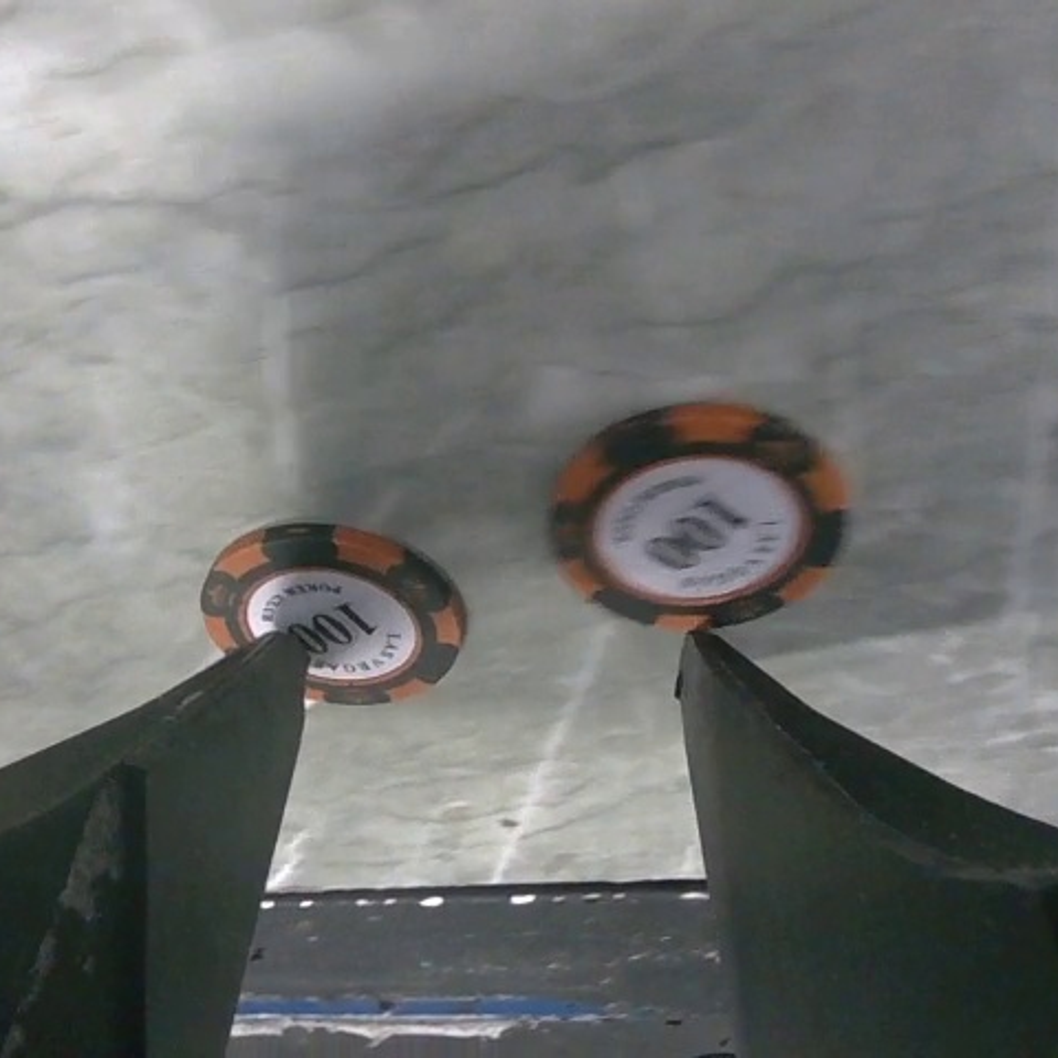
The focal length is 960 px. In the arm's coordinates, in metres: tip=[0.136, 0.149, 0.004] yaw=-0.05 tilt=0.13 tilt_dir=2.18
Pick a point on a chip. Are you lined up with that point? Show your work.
Chip: at (702, 494)
Going straight down, the gripper lands at: (486, 635)
Offset right in the image ≈ 0.029 m
Offset up in the image ≈ 0.033 m
Image right, in the arm's axes = (cos(yaw), sin(yaw)) = (cos(-0.05), sin(-0.05)) = (0.999, -0.050)
Image up, in the arm's axes = (-sin(yaw), cos(yaw)) = (0.050, 0.999)
Move = offset right × image right + offset up × image up = 0.029 × (0.999, -0.050) + 0.033 × (0.050, 0.999) = (0.031, 0.032) m
Goal = tip + move = (0.136, 0.149) + (0.031, 0.032) = (0.167, 0.181) m
Distance to move = √(0.031² + 0.032²) = 0.045 m
Lined up (within 0.02 m)? 0.045 ≥ 0.02, so no
